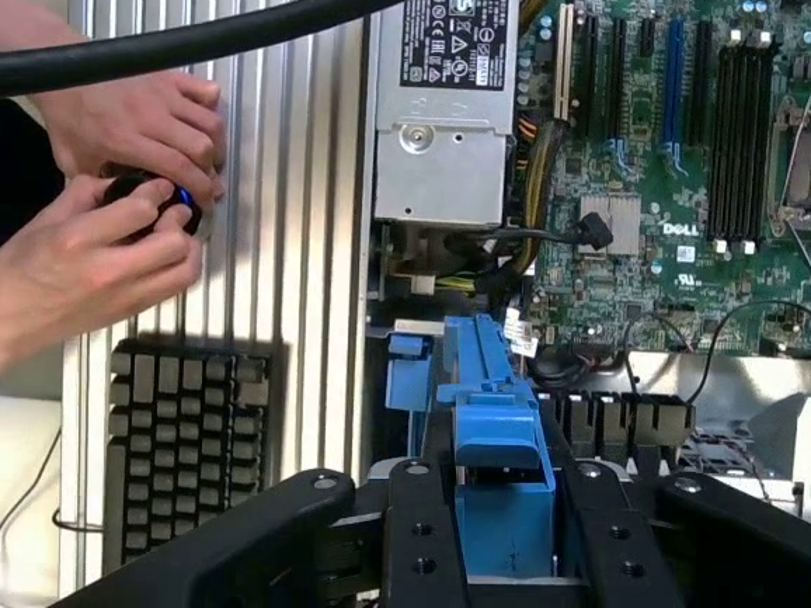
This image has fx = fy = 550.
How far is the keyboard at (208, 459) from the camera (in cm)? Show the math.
True size ≈ 12.4 cm
Opposite edges: (106, 455), (266, 462)
Size in pixels = sqrt((266 - 106)^2 + (462 - 455)^2) = 160 px
Distance = focal length * true size / size in pixels = 550 * 12.4 / 160 = 42.6 cm
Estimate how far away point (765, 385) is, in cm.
43.2
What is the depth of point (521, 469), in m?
0.115
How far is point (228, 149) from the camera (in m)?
0.442
